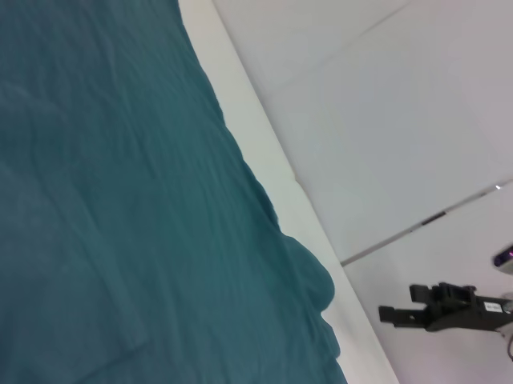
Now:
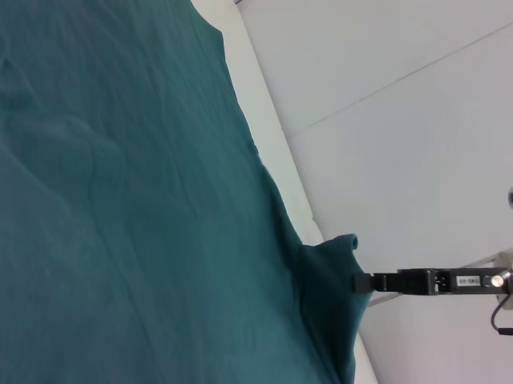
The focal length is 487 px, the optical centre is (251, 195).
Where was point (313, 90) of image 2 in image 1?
[283, 51]
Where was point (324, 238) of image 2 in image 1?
[308, 197]
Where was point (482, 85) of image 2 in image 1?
[448, 28]
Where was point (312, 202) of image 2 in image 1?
[293, 163]
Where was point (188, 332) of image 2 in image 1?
[171, 294]
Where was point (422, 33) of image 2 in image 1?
out of view
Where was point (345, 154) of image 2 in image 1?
[320, 112]
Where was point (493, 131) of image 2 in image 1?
[462, 73]
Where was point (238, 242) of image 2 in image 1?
[217, 208]
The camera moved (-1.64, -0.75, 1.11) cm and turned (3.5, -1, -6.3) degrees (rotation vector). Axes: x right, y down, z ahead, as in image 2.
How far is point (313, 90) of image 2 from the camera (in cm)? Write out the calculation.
In image 1: (283, 51)
Lens distortion: small
Corrected for the turn = (283, 51) rotated by (-3.5, 1, 6.3) degrees = (305, 87)
Parallax in x = 305 − 313 = -8 px, too small to triangulate
Depth by eye ≈ 102.6 cm
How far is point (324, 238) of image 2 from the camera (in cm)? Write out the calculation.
In image 1: (308, 197)
Lens distortion: small
Corrected for the turn = (308, 197) rotated by (-3.5, 1, 6.3) degrees = (315, 234)
Parallax in x = 315 − 324 = -9 px, too small to triangulate
Depth by eye ≈ 93.1 cm
